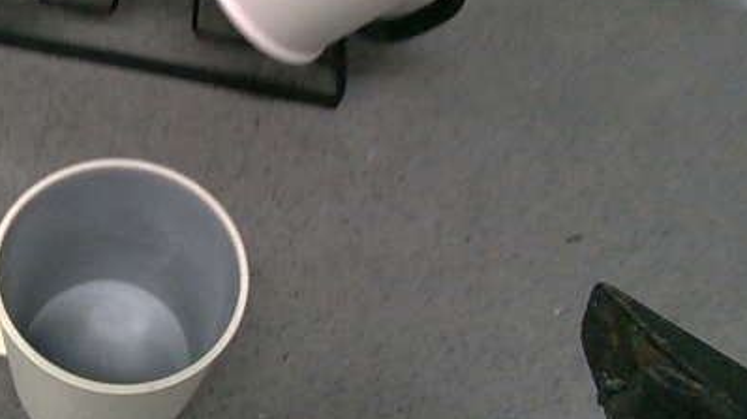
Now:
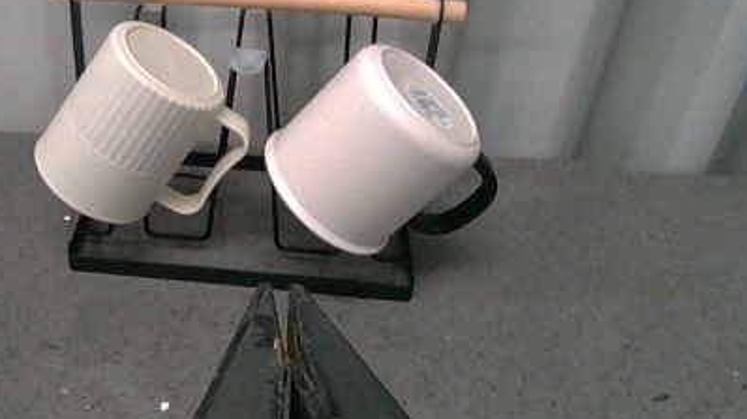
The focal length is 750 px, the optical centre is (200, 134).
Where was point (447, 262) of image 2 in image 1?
[381, 67]
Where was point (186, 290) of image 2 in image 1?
[82, 73]
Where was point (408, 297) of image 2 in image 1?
[334, 105]
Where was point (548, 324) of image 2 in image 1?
[477, 148]
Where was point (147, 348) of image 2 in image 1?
[30, 143]
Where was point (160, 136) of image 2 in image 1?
out of view
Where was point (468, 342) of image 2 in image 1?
[391, 163]
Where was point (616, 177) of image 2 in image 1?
out of view
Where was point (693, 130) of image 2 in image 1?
out of view
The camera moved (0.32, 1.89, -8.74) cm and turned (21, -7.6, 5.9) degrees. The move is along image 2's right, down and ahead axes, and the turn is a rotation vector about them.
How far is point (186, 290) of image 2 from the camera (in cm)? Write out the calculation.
Same point in image 1: (82, 73)
Lens distortion: small
Without the rotation = (82, 73) rotated by (-21, 7.6, -5.9) degrees = (189, 361)
Disparity in y = 361 - 290 = 71 px
Pixels from centre = 361 - 134 = 227 px
Depth = (focal length * move down - pixels from centre * move ahead) / disparity = (750 * 1.89 - 227 * (-8.74)) / 71 = (1417.5 - (-1983.98)) / 71 = 3401.48 / 71 = 47.9 cm
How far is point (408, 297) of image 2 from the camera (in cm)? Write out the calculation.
Same point in image 1: (334, 105)
Lens distortion: small
Without the rotation = (334, 105) rotated by (-21, 7.6, -5.9) degrees = (462, 372)
Disparity in y = 372 - 297 = 75 px
Pixels from centre = 372 - 134 = 238 px
Depth = (focal length * move down - pixels from centre * move ahead) / disparity = (750 * 1.89 - 238 * (-8.74)) / 75 = (1417.5 - (-2080.12)) / 75 = 3497.62 / 75 = 46.6 cm
